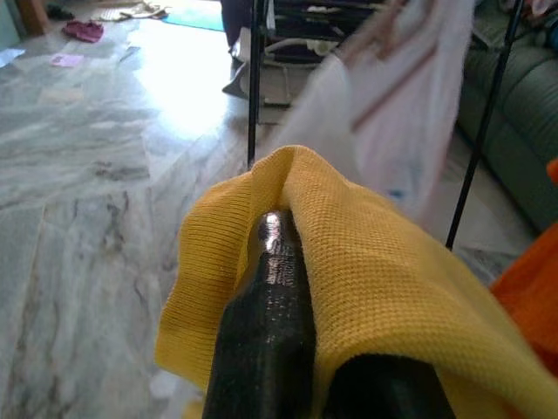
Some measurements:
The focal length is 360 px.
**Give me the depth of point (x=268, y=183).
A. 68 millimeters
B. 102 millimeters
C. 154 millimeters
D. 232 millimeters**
B

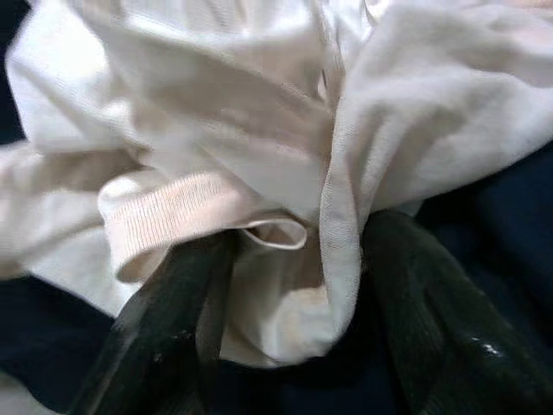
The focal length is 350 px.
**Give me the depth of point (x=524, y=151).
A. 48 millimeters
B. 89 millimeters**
B

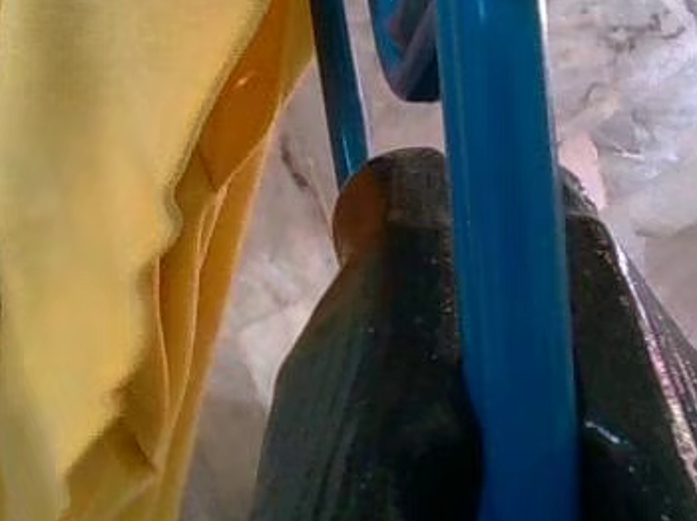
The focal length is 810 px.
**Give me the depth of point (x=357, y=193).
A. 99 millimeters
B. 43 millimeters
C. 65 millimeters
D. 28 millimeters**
A

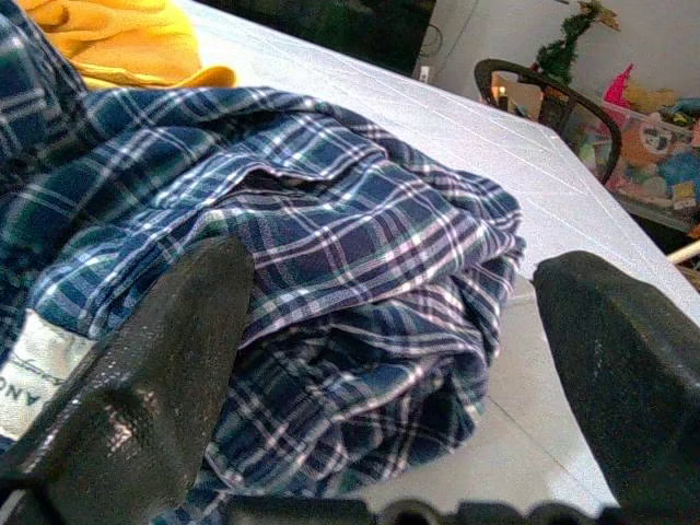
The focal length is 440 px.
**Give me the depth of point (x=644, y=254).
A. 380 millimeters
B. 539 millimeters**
A

